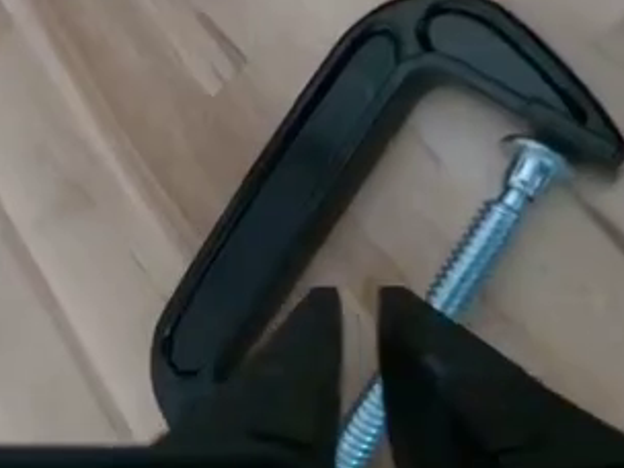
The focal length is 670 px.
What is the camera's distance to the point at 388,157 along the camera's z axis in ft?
0.634

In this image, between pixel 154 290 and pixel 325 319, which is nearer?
pixel 325 319

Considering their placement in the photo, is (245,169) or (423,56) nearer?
(423,56)

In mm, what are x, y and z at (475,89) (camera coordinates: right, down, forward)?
(42, -37, 169)

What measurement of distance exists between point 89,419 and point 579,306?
0.521 feet

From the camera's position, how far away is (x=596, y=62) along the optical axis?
0.574 feet

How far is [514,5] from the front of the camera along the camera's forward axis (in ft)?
0.600

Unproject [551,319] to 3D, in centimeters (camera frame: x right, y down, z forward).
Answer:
(6.2, 2.2, 17.7)

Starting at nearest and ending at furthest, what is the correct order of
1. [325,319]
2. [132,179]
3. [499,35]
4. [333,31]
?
[325,319] → [499,35] → [333,31] → [132,179]

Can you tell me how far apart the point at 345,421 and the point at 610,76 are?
116 mm

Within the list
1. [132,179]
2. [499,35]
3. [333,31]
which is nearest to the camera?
[499,35]

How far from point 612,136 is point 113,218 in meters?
0.156

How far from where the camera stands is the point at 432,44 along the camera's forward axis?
6.95 inches

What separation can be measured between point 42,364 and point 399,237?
0.440 ft

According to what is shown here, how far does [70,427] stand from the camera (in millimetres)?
227

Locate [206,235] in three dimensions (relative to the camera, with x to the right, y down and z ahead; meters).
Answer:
(-0.034, 0.000, 0.213)

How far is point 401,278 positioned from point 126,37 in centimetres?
12.7

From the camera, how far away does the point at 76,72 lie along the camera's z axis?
0.767 ft

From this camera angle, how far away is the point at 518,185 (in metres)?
0.167

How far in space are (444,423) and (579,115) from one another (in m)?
0.109

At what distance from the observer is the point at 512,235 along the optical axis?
0.554 ft

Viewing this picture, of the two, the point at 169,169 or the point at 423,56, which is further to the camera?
the point at 169,169

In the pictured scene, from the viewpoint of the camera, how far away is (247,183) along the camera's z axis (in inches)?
7.77
